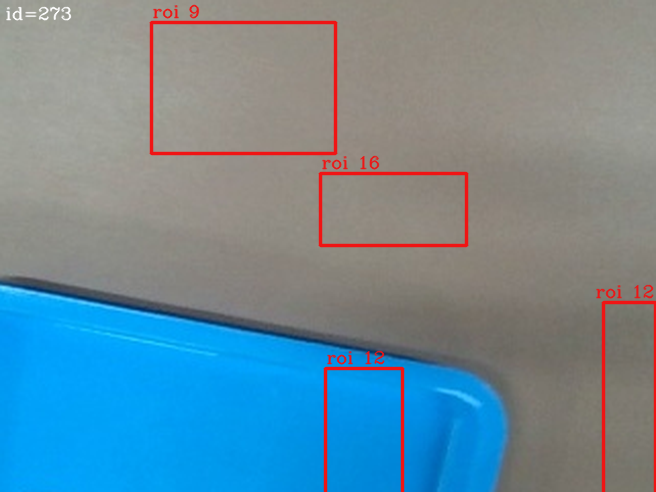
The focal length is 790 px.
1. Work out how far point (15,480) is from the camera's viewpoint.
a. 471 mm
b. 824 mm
a
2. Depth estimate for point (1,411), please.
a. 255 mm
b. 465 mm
b
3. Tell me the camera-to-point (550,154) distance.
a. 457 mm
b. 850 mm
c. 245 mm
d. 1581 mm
a
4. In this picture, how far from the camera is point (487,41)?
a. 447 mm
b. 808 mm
a
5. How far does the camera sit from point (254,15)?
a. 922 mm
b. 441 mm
b
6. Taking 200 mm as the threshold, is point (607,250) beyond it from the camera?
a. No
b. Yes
b
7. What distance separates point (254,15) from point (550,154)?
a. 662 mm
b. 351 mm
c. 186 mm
c
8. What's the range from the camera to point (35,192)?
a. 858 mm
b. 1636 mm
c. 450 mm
c
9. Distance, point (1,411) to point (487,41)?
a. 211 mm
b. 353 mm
b
